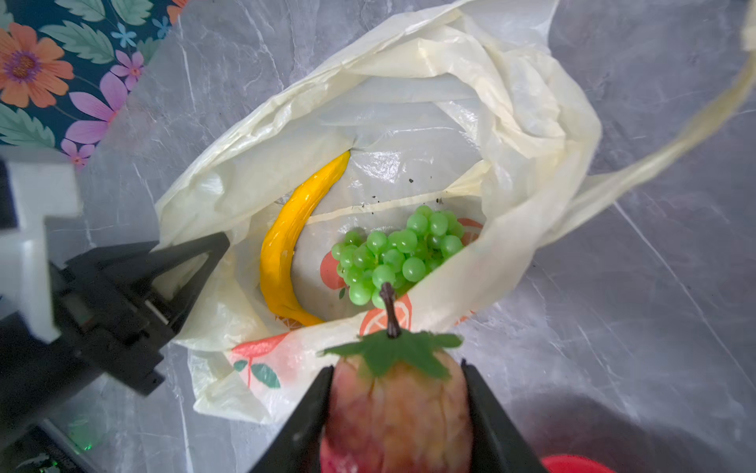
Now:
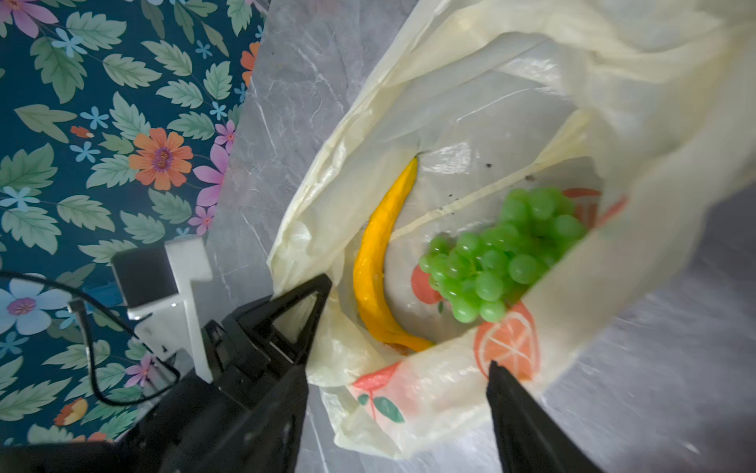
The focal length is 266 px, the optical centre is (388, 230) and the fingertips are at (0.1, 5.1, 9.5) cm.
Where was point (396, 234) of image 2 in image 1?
[316, 219]
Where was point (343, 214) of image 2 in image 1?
[265, 180]
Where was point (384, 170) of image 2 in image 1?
[318, 151]
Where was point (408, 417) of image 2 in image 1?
[285, 384]
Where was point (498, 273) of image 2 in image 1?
[394, 269]
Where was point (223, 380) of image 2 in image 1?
[84, 343]
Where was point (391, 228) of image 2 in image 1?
[311, 210]
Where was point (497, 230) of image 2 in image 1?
[401, 234]
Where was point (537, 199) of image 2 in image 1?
[436, 218]
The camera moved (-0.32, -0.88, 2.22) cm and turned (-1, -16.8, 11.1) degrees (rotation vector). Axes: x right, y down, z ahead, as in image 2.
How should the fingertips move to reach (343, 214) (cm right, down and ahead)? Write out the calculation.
Match in image 1: (265, 180)
Lens distortion: small, but non-square pixels can throw off triangulation
Depth ≈ 23.5 cm
Right of the camera = (x − centre x) × depth / focal length = (343 − 388) × 23.5 / 266 = -4.0 cm
Down from the camera = (y − centre y) × depth / focal length = (214 − 230) × 23.5 / 266 = -1.4 cm
Offset = (right, down, depth) − fingertips = (-4.0, -1.4, 23.5) − (0.1, 5.1, 9.5) = (-4.1, -6.5, 14.0) cm
Between the fingers? no
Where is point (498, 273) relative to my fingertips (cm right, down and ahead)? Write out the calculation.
Match in image 1: (394, 269)
Lens distortion: small
With the camera's turn undone = (394, 269) rotated by (1, 16.8, -11.1) degrees = (482, 256)
Disparity in y = 256 − 273 = -17 px
Pixels from centre = 256 − 230 = 26 px
Depth = (focal length × move down − pixels from centre × move ahead) / disparity = (266 × (-0.88) − 26 × 2.22) / (-17) = (-234.08 − 57.72) / (-17) = -291.8 / (-17) = 17.2 cm
Right of the camera ≈ 7.1 cm
Down from the camera ≈ 2.6 cm
Offset = (right, down, depth) − fingertips = (7.1, 2.6, 17.2) − (0.1, 5.1, 9.5) = (7.0, -2.5, 7.7) cm
Between the fingers? no
